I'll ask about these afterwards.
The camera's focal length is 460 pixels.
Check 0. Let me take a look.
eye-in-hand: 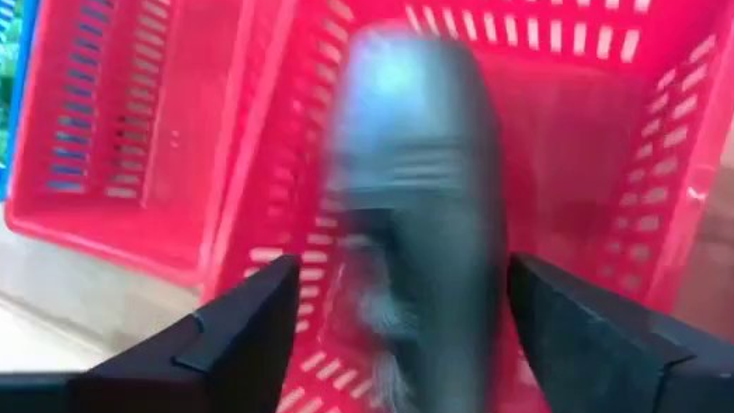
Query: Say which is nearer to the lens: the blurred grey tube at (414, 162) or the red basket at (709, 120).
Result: the red basket
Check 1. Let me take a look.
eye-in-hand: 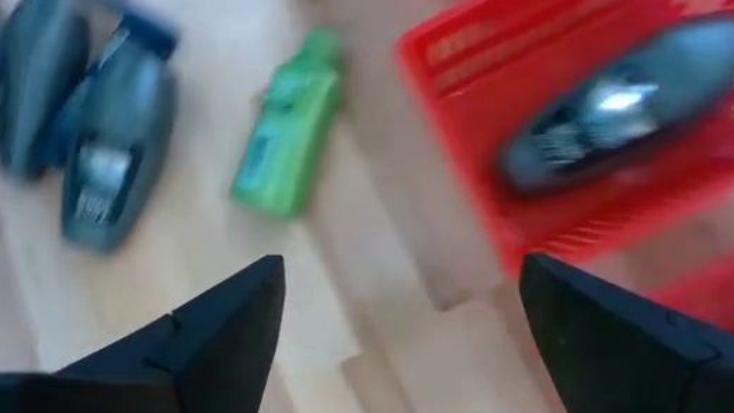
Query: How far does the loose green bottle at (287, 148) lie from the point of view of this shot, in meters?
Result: 0.228 m
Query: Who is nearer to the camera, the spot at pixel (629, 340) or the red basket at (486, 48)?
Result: the spot at pixel (629, 340)
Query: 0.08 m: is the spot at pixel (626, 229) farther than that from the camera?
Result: yes
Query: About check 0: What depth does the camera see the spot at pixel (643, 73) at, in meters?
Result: 0.140 m
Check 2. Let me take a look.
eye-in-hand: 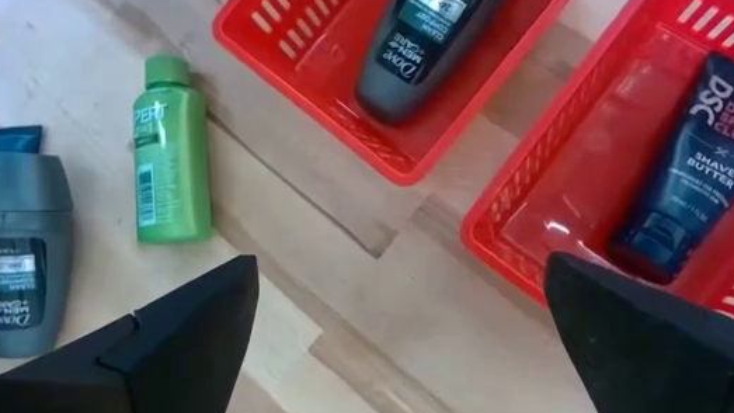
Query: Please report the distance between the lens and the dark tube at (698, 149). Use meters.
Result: 0.183 m
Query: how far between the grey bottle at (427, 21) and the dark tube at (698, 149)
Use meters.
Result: 0.123 m
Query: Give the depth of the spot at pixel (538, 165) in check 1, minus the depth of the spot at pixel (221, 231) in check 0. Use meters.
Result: 0.063 m
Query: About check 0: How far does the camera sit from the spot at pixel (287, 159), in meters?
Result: 0.150 m
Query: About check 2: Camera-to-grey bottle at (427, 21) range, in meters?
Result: 0.197 m
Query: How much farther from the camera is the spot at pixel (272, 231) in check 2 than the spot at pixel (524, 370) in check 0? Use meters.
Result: 0.090 m
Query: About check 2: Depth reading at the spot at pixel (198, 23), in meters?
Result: 0.263 m
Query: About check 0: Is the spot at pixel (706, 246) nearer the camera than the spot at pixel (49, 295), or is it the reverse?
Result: the spot at pixel (706, 246)
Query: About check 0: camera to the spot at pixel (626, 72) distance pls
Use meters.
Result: 0.143 m
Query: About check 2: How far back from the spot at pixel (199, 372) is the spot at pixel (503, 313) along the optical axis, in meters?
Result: 0.135 m
